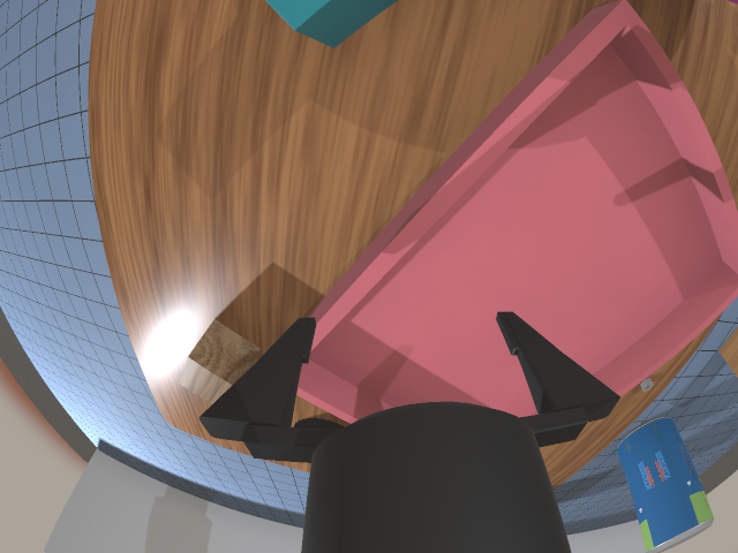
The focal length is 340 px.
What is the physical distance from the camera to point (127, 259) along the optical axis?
18.5 cm

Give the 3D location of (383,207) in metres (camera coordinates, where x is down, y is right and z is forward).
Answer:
(-0.031, 0.006, 0.148)

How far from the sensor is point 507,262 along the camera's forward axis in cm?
15.0

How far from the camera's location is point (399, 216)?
0.142 m

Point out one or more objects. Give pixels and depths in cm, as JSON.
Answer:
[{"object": "nut", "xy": [646, 385], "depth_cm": 18.2}, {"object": "tray", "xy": [543, 240], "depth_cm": 14.1}, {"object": "cube", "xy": [217, 362], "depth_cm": 18.0}, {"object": "can", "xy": [663, 485], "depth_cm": 15.7}]

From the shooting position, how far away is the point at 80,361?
279mm

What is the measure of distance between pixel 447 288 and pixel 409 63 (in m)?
0.105

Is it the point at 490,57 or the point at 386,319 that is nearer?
the point at 490,57

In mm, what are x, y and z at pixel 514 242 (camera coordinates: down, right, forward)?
(-16, 67, 144)

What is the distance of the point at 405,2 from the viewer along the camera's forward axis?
10.0 centimetres

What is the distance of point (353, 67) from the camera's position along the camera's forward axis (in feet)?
0.383

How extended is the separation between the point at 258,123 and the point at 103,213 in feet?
0.434

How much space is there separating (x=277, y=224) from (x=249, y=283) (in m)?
0.043

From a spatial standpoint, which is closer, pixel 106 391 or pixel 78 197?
pixel 78 197

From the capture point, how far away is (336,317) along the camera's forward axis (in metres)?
0.150

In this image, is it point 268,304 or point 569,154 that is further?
point 268,304

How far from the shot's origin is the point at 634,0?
0.249 ft

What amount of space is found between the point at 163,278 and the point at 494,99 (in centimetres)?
20.9
